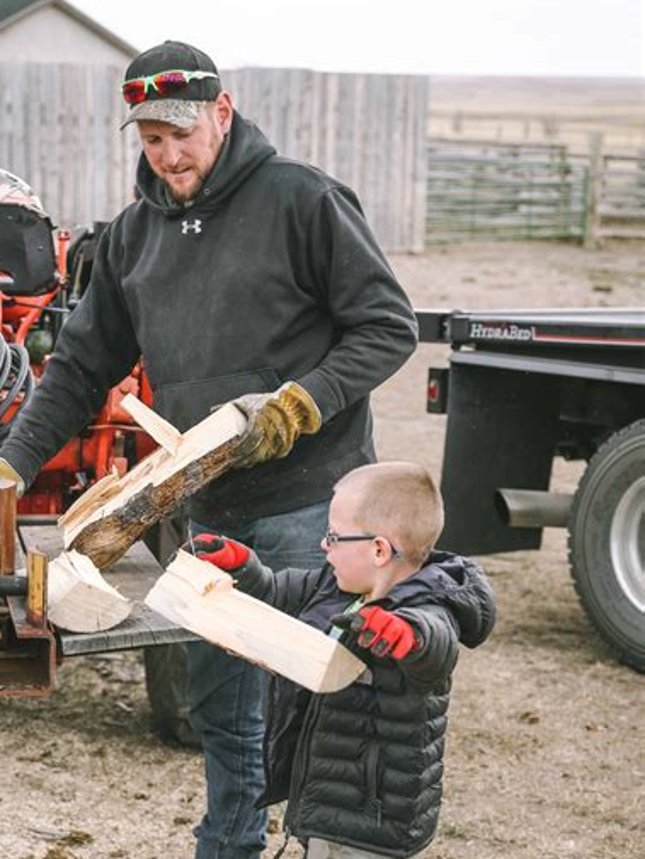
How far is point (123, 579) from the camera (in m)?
3.896
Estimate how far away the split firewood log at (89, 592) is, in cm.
376.0
